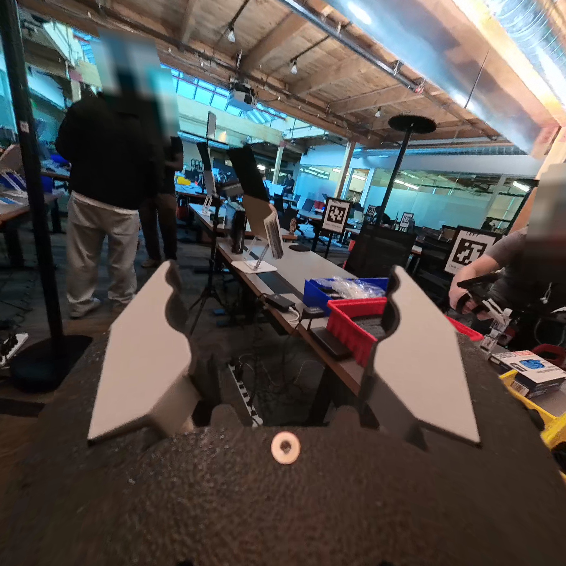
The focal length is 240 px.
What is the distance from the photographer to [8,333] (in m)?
1.32

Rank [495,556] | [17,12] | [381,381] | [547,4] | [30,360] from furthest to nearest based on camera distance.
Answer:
[547,4] > [30,360] > [17,12] > [381,381] > [495,556]

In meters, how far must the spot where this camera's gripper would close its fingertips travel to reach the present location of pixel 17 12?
1.42

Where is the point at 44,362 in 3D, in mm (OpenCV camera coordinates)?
(-1245, 417, 1240)

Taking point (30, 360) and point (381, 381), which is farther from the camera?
point (30, 360)

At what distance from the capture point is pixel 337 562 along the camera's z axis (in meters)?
0.04

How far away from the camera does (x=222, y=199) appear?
1.53m

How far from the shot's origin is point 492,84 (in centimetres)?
292.8

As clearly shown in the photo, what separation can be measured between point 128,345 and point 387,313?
0.10m

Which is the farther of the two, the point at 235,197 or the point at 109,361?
the point at 235,197

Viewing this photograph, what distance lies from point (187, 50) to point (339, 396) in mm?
6623

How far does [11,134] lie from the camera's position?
3.30m

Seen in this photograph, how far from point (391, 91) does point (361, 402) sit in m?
6.27

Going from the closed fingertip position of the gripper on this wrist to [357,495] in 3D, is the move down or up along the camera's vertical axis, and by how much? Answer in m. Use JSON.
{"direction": "down", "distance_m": 0.054}

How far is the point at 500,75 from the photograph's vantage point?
2899 millimetres

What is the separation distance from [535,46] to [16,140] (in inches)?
236.37

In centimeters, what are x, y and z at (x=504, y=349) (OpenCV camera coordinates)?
(82.6, 24.9, 88.6)

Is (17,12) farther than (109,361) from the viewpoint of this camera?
Yes

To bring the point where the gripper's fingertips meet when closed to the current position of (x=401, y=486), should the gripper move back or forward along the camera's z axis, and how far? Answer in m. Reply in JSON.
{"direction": "back", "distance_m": 0.108}

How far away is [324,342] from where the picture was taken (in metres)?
0.66

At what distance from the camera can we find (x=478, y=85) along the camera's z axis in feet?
9.29

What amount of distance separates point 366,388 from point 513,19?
3.10 metres

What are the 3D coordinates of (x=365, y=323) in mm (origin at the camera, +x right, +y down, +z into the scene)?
(267, 131, 768)

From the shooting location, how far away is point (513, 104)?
10.616ft

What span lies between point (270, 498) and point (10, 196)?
8.106 feet

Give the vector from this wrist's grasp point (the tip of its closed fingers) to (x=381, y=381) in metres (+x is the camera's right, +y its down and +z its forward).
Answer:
(0.028, 0.043, -0.085)

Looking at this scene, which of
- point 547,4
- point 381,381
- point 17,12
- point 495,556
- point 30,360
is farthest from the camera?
point 547,4
